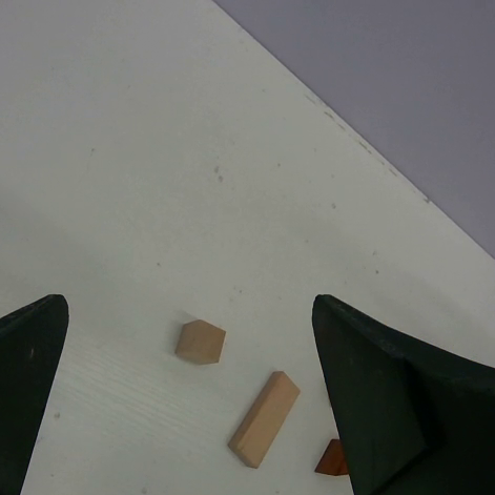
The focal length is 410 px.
**Question:** Along the direction of approach, how far does the small tan block at x=200, y=342 lie ahead of the tips? Reply in plain English.
**Answer:** Roughly 107 mm ahead of the tips.

